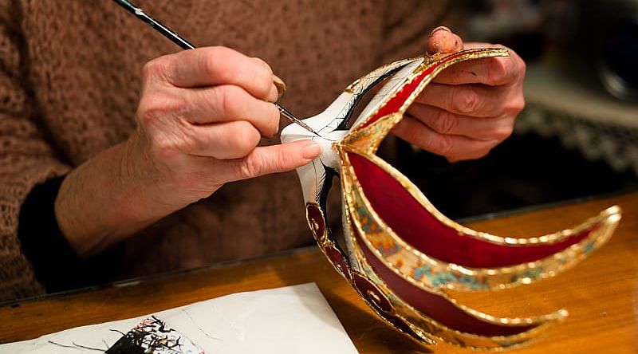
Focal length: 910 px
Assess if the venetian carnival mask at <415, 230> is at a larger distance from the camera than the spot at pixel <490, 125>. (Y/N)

N

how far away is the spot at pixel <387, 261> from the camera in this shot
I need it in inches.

22.7 inches

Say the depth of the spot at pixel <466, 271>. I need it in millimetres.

553 millimetres

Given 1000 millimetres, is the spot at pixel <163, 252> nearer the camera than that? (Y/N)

Y

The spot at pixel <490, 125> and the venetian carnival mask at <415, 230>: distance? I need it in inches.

8.8 inches

